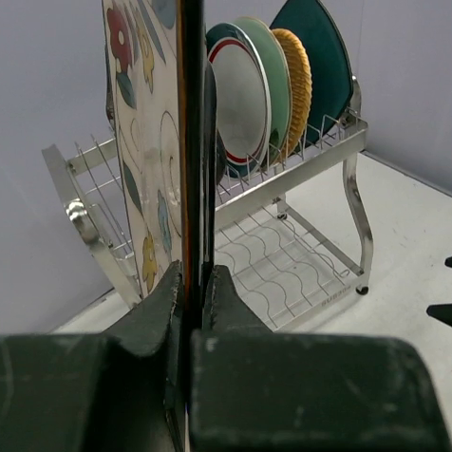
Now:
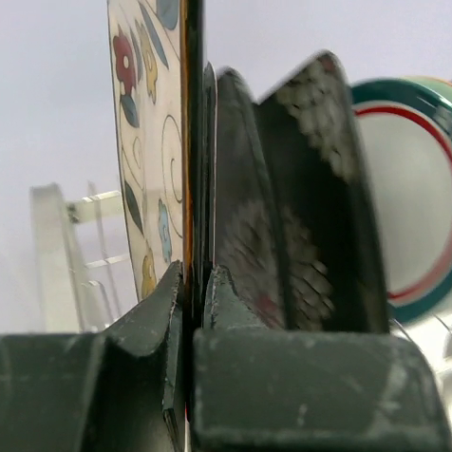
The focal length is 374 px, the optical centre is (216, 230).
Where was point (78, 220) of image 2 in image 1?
[76, 172]
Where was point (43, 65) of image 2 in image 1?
[32, 85]
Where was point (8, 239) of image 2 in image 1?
[41, 208]
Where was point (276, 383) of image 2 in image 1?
on the gripper
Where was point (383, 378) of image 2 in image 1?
on the gripper
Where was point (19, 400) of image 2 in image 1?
on the gripper
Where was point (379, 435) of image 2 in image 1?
on the gripper
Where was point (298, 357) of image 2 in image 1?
on the gripper
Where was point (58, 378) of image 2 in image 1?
on the gripper
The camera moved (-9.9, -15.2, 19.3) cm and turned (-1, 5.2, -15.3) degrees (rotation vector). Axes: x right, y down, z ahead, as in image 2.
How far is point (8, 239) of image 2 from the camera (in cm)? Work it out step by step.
Same point in image 1: (41, 208)
Lens distortion: small
Corrected for the turn = (41, 208) rotated by (1, -5.2, 15.3) degrees = (11, 148)
Shift in y = 148 - 239 = -91 px
Pixels from centre = 148 - 230 = -82 px
Depth = (focal length · move down - pixels from centre · move ahead) / shift = (374 · (-15.2) - (-82) · 19.3) / (-91) = (-5684.8 - (-1582.6)) / (-91) = -4102.2 / (-91) = 45.1 cm
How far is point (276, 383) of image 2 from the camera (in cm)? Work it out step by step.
Same point in image 1: it moves with the camera, so can't triangulate
Depth ≈ 3.1 cm
